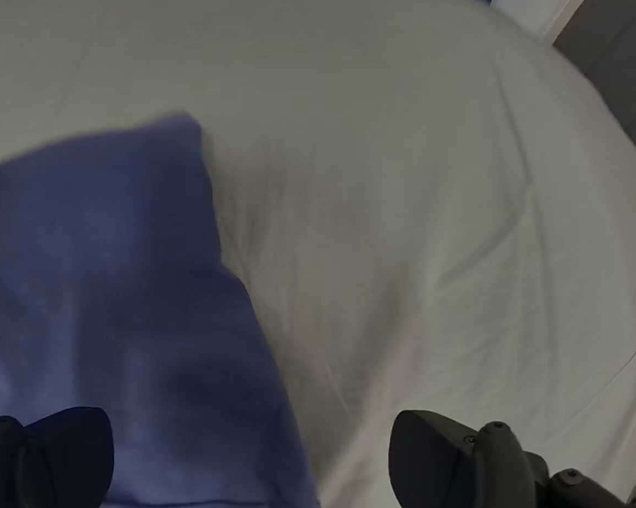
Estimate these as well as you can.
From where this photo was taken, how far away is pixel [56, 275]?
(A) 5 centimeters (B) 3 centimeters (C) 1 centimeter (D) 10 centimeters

(D)

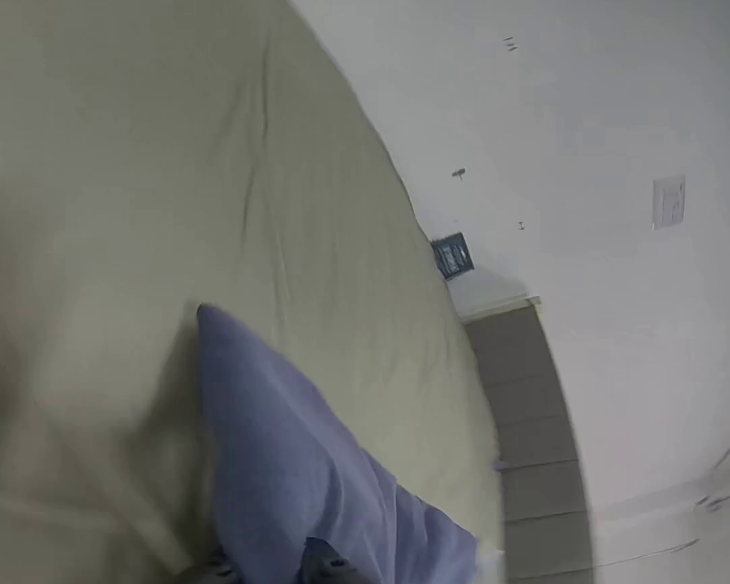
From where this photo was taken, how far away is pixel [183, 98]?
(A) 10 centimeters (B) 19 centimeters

(B)

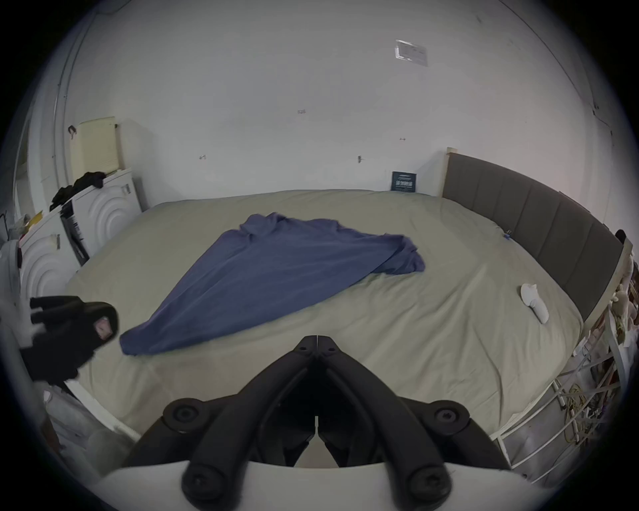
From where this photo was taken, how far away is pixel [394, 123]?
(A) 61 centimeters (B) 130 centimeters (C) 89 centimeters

(C)

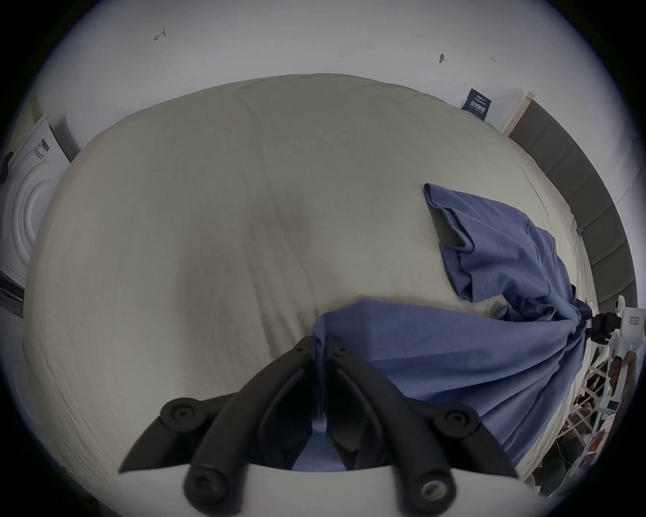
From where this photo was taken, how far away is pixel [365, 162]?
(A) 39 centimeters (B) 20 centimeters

(B)

